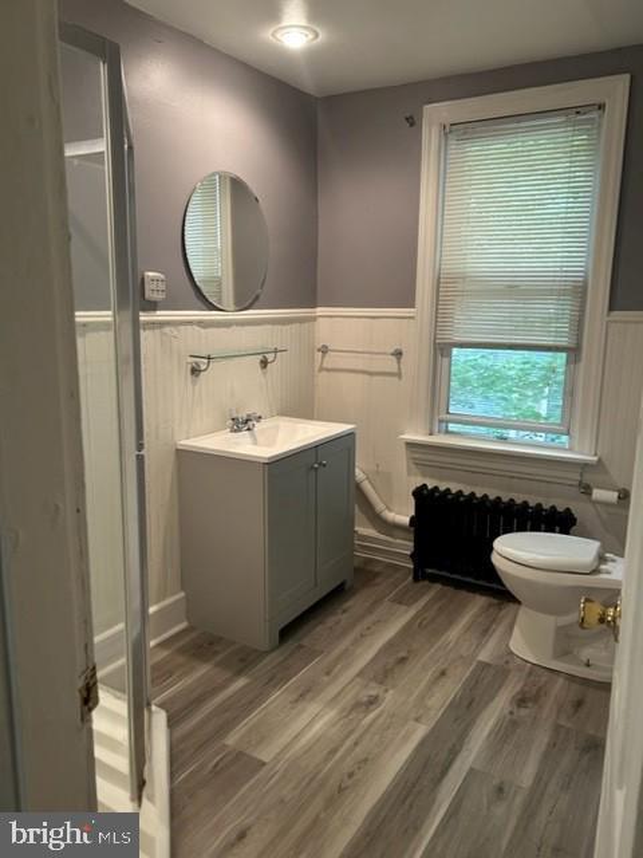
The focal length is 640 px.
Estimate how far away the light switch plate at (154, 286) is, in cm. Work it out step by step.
Opposite edges: (154, 271), (154, 302)
Actual size ≈ 12.1 cm
Size in pixels = 302 - 271 = 31 px
Distance from the camera = focal length × actual size / size in pixels = 640 × 12.1 / 31 = 249.8 cm
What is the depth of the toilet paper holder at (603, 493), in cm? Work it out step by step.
Opposite edges: (578, 488), (628, 497)
Actual size ≈ 23.9 cm
Size in pixels = √((628 - 578)² + (497 - 488)²) = 51 px
Distance from the camera = focal length × actual size / size in pixels = 640 × 23.9 / 51 = 299.9 cm
